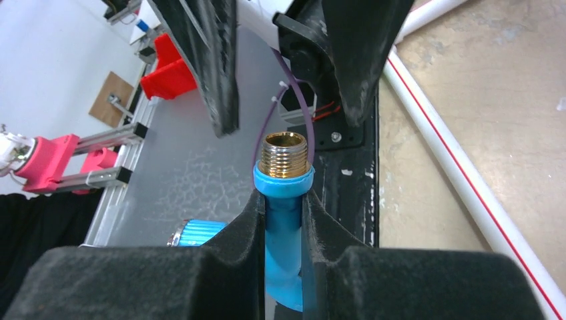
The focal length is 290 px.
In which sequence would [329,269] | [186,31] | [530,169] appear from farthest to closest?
[530,169], [186,31], [329,269]

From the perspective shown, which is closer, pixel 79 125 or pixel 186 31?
pixel 186 31

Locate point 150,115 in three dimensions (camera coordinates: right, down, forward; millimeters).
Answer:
(-319, -115, 666)

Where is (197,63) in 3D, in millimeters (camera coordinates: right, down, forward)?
(-37, -41, 116)

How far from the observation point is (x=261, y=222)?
10.1cm

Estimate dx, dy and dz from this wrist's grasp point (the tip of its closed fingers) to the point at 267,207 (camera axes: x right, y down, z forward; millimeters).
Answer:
(-7, 3, -24)

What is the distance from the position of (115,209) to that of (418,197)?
0.569m

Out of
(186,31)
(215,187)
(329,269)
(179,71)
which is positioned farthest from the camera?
(179,71)

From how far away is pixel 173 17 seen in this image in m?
0.120

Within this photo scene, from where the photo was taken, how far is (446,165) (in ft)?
0.935

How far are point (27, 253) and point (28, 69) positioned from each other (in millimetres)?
1809

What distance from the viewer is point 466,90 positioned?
326 millimetres

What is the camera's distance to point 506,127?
290mm

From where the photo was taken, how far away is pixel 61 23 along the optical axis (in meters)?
2.139

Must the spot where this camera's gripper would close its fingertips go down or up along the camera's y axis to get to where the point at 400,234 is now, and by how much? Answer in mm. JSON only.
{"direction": "down", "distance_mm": 57}

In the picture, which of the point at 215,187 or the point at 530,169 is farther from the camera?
the point at 215,187

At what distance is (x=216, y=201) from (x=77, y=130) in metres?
2.303

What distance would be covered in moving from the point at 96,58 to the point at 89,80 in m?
0.209

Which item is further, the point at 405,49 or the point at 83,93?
the point at 83,93

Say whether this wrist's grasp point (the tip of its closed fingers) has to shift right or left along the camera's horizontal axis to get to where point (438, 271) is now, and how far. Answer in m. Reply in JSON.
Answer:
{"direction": "right", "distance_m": 0.019}

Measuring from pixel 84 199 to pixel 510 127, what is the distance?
0.945 meters

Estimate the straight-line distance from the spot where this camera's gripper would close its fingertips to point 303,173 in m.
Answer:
0.027

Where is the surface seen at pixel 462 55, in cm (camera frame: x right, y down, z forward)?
(21.0, -13.3, 34.7)

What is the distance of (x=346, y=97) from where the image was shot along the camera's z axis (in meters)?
0.149

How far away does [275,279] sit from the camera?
15.1 centimetres

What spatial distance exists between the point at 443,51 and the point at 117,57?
9.315 feet

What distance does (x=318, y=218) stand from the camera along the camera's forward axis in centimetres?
10.0
